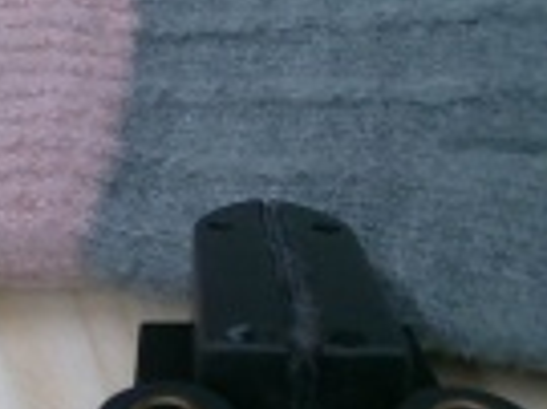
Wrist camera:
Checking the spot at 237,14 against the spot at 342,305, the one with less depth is the spot at 342,305.
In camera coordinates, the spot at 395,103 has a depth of 11 centimeters.
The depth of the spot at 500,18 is 11 centimeters.
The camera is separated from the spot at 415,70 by 11 centimeters.
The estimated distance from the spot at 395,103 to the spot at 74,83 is 4 centimeters.
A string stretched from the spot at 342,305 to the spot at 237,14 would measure 5 centimeters.
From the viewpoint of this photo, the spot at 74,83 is 11 centimeters away.
